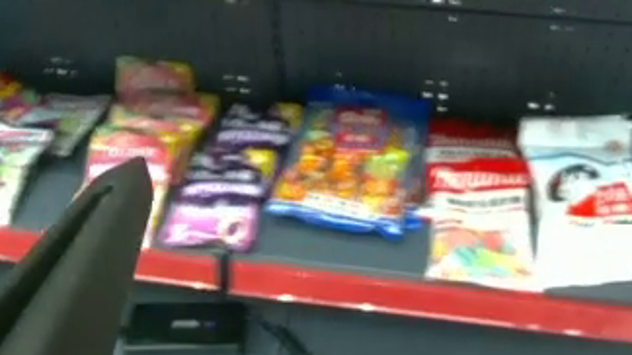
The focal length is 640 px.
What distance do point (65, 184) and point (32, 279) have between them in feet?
2.595

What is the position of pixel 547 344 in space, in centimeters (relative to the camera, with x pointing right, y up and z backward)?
(39.2, -28.4, -105.4)

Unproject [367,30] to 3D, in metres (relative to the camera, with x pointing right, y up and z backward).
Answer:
(0.066, 0.185, -0.819)

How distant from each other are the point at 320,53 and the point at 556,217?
369mm

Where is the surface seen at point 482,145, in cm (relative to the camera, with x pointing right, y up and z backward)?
(21.6, 4.0, -82.1)

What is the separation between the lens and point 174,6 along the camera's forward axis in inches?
33.64

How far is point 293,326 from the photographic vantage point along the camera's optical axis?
109.6 cm

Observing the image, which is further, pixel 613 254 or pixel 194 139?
pixel 194 139

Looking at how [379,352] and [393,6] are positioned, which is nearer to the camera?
[393,6]

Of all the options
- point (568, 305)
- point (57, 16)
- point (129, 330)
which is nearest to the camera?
point (568, 305)

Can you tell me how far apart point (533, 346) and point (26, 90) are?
0.893 meters

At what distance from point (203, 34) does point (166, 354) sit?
1.703 ft

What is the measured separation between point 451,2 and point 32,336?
0.752 m

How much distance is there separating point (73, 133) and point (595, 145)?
67.5cm

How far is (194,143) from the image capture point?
849 millimetres

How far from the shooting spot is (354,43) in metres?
0.837

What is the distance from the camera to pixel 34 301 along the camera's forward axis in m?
0.091

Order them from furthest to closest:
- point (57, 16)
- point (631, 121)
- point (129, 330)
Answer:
point (129, 330)
point (57, 16)
point (631, 121)

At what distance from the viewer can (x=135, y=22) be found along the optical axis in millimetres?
884

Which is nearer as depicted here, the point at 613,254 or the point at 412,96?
the point at 613,254

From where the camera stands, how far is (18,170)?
0.811 m

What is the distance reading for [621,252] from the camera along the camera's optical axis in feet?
2.246

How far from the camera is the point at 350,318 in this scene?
1103 millimetres
